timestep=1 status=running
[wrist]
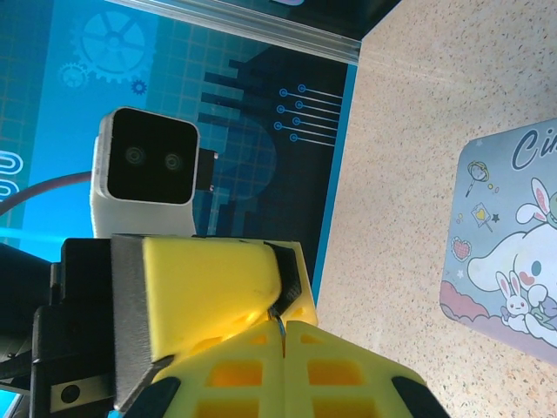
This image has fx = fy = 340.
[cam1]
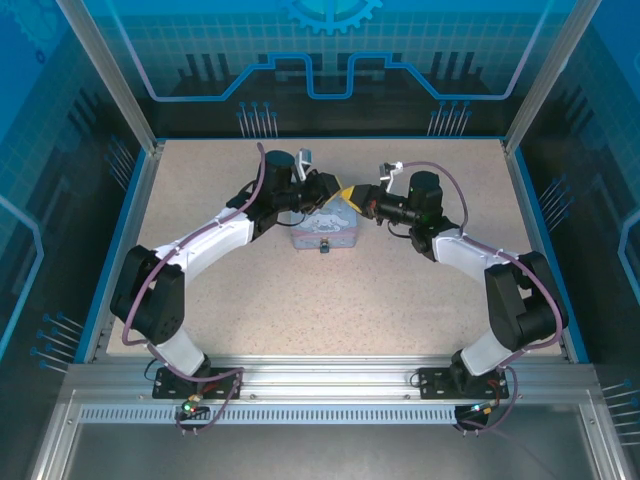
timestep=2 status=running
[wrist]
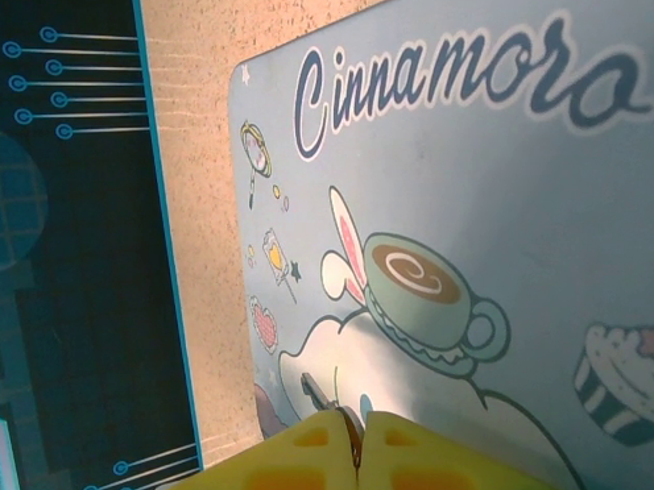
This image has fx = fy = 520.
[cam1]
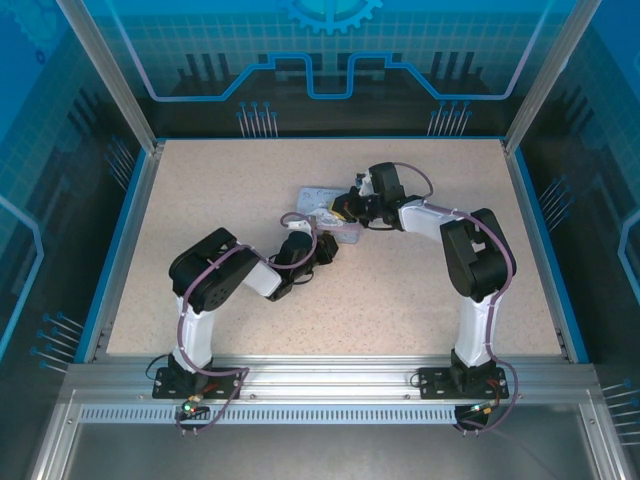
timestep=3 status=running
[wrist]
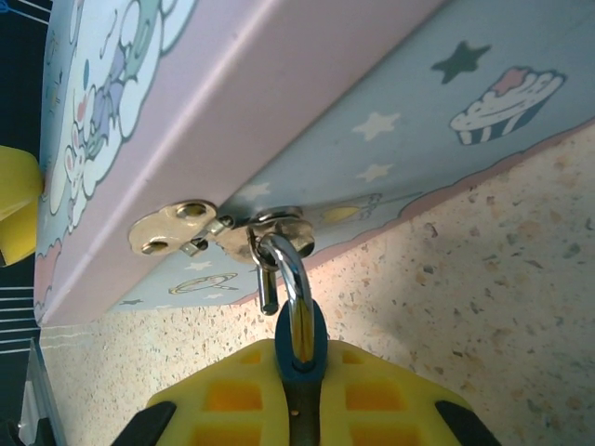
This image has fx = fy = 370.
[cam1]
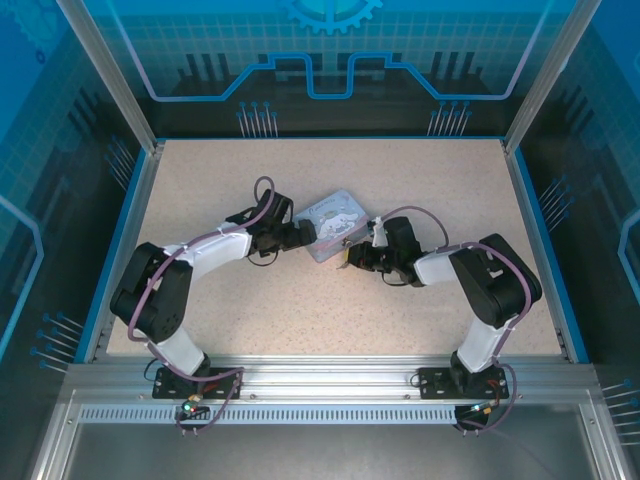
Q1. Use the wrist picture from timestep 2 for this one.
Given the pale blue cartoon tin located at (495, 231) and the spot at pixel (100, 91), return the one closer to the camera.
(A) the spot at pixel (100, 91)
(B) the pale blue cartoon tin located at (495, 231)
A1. (B) the pale blue cartoon tin located at (495, 231)

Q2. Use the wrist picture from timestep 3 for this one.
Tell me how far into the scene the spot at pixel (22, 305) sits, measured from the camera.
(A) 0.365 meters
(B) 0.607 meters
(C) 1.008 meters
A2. (B) 0.607 meters

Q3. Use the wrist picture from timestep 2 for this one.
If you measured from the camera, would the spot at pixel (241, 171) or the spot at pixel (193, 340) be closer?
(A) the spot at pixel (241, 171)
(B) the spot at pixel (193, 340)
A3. (A) the spot at pixel (241, 171)

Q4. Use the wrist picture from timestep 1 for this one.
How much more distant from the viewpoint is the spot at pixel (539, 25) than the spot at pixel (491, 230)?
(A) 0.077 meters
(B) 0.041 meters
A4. (A) 0.077 meters

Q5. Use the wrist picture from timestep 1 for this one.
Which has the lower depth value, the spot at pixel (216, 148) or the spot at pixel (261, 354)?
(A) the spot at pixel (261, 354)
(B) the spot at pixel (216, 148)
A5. (A) the spot at pixel (261, 354)

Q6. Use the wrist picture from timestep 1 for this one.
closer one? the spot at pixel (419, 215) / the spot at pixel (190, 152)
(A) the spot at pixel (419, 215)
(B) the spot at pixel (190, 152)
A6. (B) the spot at pixel (190, 152)

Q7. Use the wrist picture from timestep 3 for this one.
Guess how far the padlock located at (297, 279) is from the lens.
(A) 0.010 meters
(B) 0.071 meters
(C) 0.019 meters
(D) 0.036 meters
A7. (B) 0.071 meters

